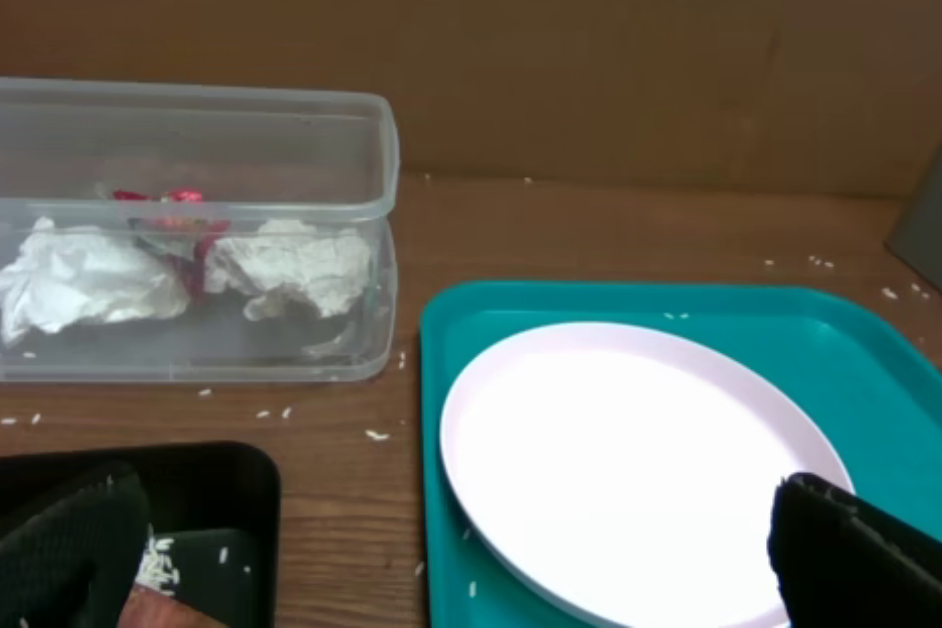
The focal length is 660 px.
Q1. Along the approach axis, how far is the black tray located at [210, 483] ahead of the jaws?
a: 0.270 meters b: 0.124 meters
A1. b

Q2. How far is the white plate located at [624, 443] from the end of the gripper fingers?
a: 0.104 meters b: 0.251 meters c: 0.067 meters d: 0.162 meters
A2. b

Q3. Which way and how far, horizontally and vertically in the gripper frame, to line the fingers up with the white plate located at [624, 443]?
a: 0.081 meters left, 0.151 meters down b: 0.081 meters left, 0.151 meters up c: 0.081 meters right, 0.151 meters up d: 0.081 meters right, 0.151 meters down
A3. d

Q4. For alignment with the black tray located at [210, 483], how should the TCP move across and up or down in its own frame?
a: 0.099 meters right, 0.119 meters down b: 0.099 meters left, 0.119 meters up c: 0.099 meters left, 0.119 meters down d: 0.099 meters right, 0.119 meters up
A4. c

